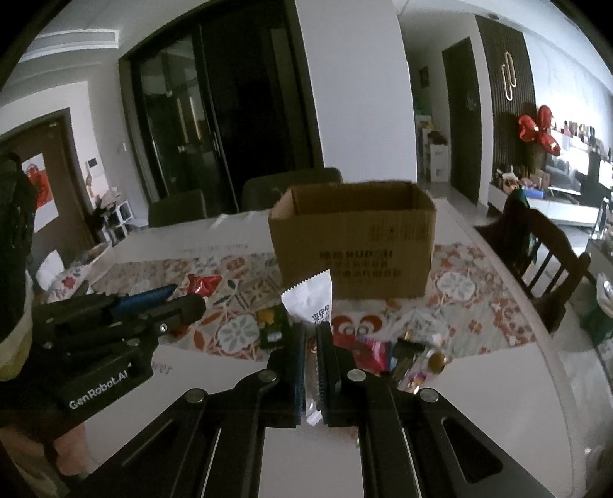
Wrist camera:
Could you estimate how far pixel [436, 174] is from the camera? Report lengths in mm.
3113 millimetres
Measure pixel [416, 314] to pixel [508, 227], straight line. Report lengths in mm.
520 millimetres
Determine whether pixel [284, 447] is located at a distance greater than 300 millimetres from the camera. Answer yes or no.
No
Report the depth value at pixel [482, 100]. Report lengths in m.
1.628 metres
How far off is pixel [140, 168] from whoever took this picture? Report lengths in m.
1.617 metres
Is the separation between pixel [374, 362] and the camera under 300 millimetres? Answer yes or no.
Yes
